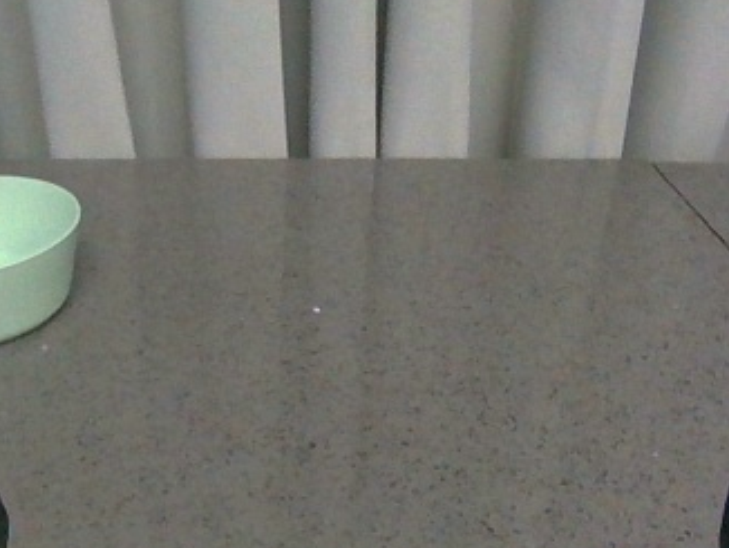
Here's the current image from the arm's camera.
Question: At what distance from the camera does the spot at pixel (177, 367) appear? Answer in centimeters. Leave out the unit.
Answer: 39.3

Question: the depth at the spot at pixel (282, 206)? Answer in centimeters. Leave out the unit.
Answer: 55.2

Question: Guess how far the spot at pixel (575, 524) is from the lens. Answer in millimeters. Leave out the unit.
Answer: 319

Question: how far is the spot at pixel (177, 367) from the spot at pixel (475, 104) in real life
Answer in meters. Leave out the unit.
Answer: 0.336

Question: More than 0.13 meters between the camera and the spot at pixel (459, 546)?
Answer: Yes.

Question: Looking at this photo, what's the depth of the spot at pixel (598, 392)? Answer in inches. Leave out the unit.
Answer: 15.4

